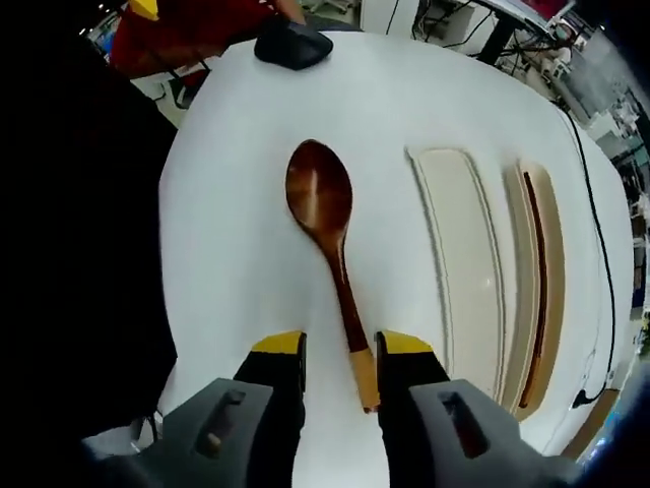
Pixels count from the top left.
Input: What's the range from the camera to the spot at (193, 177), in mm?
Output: 142 millimetres
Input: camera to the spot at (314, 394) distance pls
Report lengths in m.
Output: 0.116 metres
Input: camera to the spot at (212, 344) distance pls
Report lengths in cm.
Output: 12.0 centimetres
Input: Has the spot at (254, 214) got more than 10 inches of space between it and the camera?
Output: no
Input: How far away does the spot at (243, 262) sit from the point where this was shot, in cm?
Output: 13.0 centimetres
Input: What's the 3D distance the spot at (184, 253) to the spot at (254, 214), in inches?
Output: 2.6 inches
